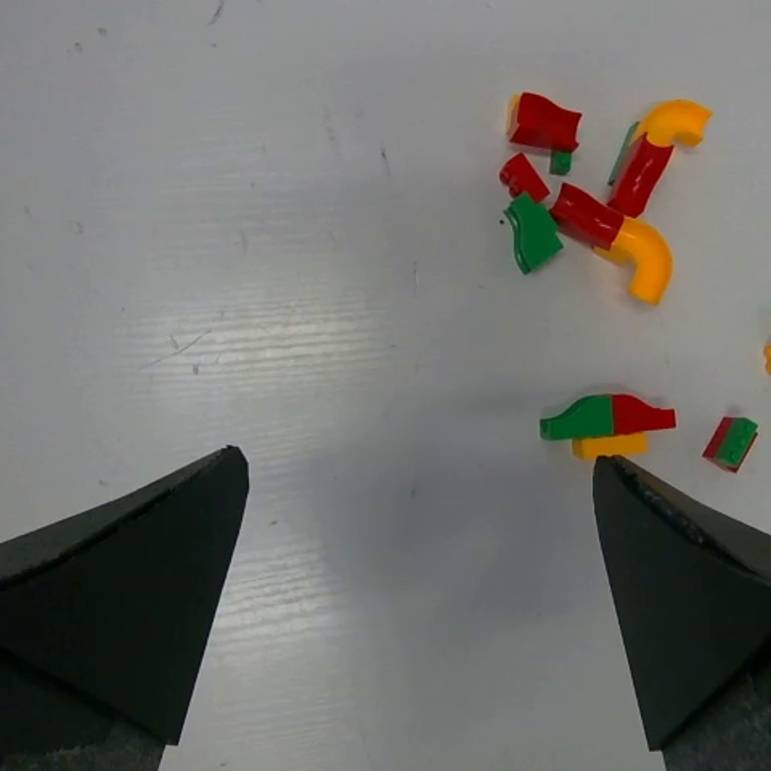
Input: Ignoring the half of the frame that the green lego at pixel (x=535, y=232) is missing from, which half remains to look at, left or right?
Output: Right
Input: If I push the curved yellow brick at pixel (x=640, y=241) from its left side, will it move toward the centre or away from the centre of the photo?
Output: Away from the centre
